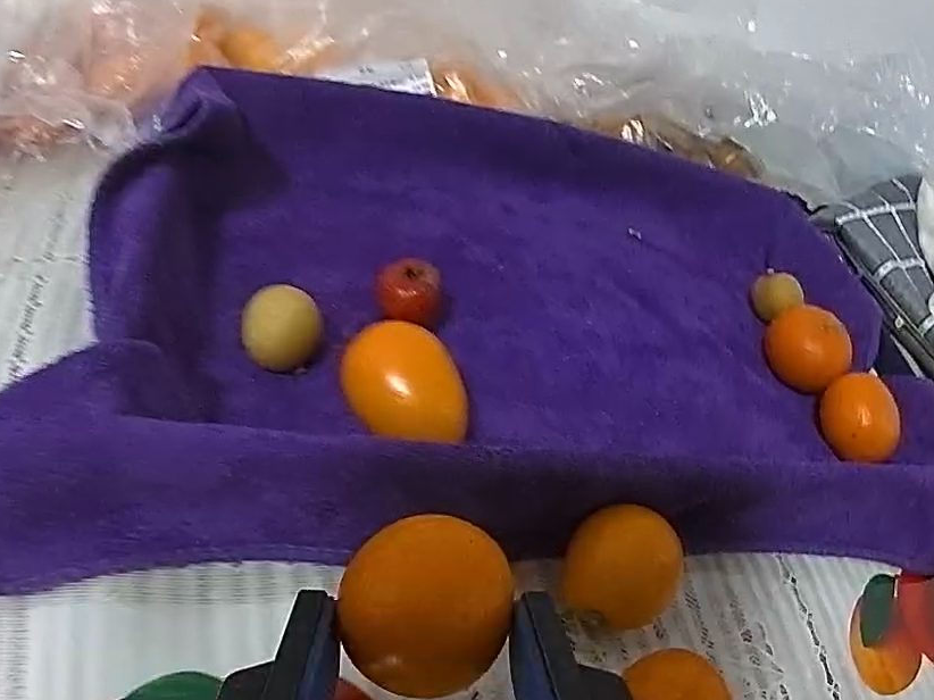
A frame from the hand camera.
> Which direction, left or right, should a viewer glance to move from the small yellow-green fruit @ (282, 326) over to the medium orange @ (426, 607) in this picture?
Right
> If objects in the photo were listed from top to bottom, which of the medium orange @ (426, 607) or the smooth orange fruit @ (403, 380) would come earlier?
The smooth orange fruit
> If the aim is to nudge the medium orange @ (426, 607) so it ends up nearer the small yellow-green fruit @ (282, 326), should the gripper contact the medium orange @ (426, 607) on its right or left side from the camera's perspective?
Right
